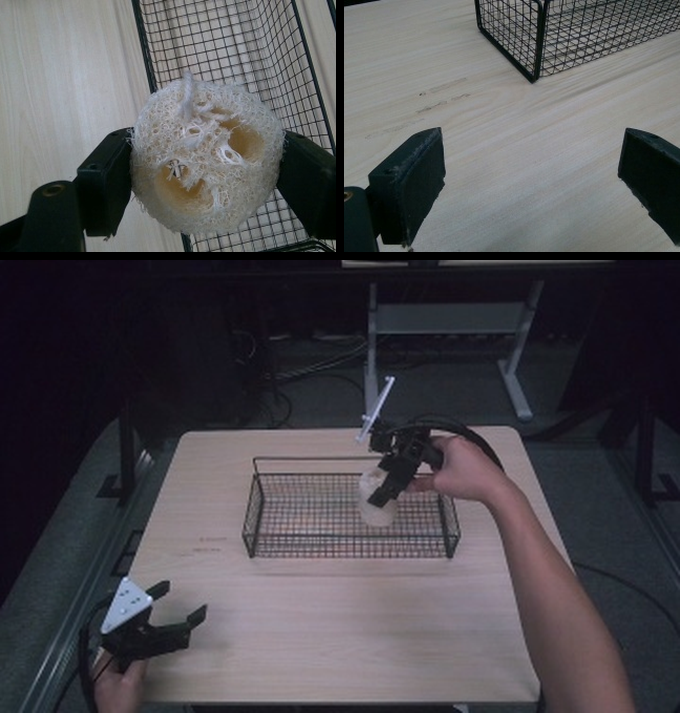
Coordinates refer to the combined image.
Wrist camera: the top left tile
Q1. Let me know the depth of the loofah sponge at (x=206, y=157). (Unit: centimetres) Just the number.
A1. 7.3

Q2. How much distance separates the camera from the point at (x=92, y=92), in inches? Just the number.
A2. 11.4

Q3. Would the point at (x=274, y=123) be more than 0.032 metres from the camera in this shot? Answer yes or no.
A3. yes

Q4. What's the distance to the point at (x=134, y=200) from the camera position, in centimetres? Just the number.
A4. 27.5

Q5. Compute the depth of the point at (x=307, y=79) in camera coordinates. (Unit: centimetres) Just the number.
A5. 27.0

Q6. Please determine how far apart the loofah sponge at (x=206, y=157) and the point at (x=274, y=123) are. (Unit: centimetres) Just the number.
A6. 2.5

